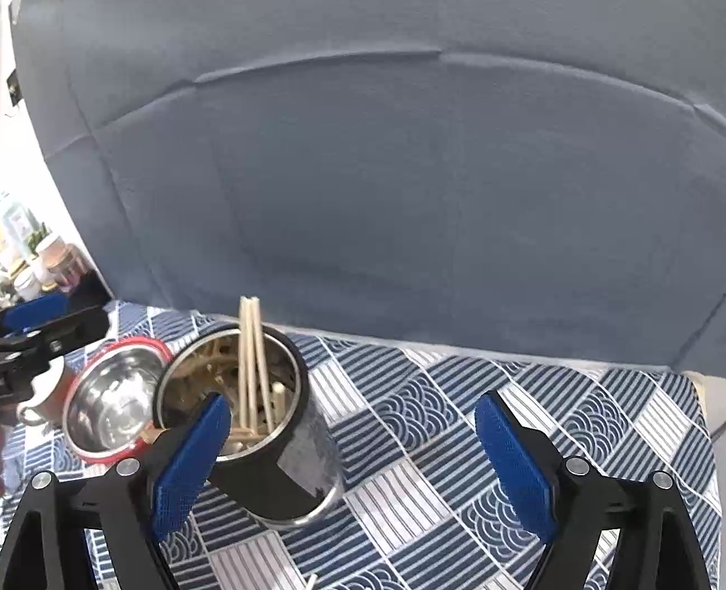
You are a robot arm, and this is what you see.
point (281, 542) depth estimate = 243 millimetres
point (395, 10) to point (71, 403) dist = 518 millimetres
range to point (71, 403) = 294 millimetres
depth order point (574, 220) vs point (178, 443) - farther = point (574, 220)
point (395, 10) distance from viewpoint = 173 millimetres
